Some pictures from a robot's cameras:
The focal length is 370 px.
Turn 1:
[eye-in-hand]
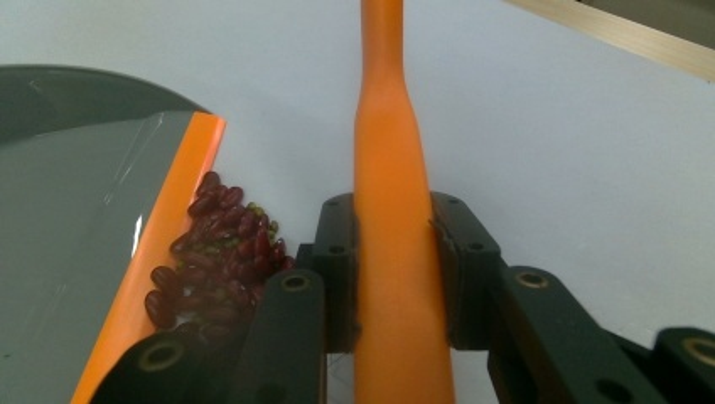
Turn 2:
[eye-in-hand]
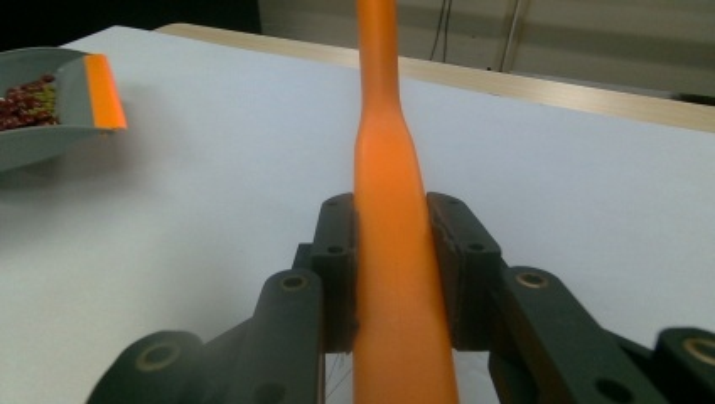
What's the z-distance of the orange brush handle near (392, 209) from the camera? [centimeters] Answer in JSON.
{"value_cm": 10.6}
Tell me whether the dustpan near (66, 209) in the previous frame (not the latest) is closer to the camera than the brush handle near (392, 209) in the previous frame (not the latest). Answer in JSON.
{"value": false}
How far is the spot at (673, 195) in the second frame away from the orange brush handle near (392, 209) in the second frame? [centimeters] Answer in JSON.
{"value_cm": 23.5}
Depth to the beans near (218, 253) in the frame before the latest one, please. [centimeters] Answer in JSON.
{"value_cm": 15.6}
